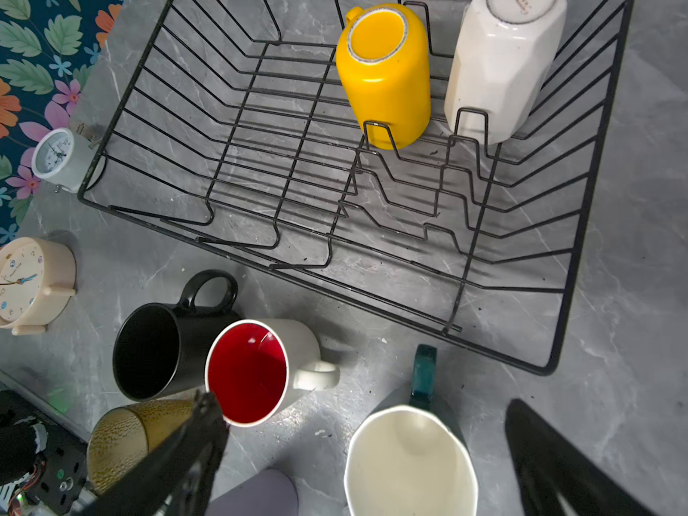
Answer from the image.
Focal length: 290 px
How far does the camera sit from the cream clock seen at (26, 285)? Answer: 17.8 inches
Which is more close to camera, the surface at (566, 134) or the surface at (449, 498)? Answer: the surface at (449, 498)
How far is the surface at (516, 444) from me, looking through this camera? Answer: 3.2 inches
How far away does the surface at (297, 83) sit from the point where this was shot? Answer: 16.0 inches
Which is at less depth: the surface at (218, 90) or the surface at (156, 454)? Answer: the surface at (156, 454)
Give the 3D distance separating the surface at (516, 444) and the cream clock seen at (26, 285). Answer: 24.7 inches
